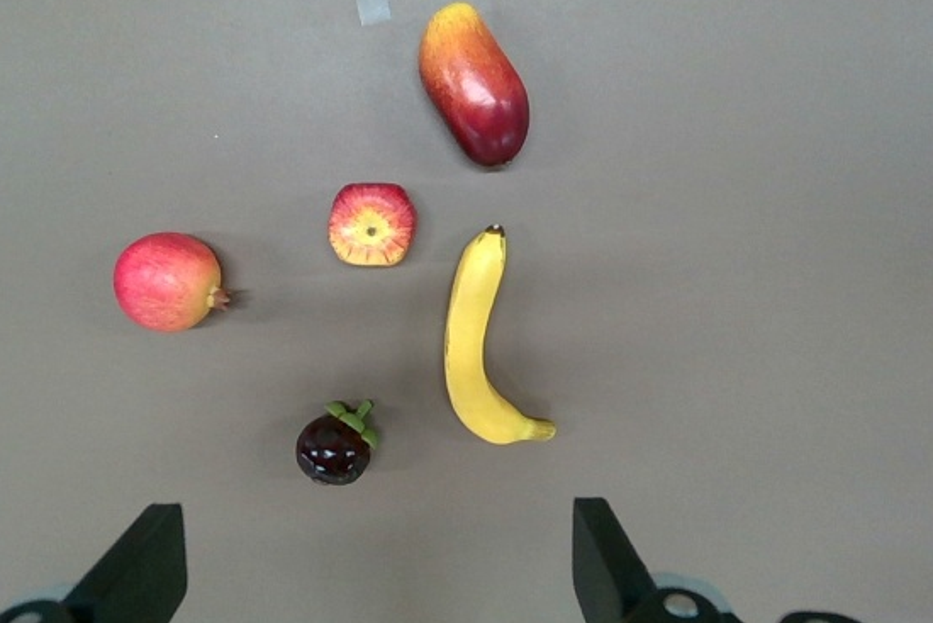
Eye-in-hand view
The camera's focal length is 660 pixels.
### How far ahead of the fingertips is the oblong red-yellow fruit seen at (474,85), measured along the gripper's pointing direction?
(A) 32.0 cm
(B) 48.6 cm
(A) 32.0 cm

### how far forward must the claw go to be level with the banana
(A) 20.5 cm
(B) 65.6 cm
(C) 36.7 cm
(C) 36.7 cm

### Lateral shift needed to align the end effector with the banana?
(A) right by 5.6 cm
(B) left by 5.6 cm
(A) right by 5.6 cm

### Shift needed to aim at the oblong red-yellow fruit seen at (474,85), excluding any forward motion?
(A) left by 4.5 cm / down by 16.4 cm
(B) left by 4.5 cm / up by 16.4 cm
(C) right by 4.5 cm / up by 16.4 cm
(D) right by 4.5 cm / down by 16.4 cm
(C) right by 4.5 cm / up by 16.4 cm

